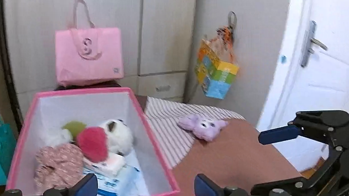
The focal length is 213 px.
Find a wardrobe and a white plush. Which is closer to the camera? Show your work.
Wardrobe: at (113, 10), depth ≈ 95.4 cm
White plush: at (117, 134), depth ≈ 39.4 cm
Comparison: 39.4 < 95.4
Closer to the camera: white plush
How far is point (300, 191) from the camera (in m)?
0.13
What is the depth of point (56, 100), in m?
0.42
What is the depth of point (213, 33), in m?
1.03
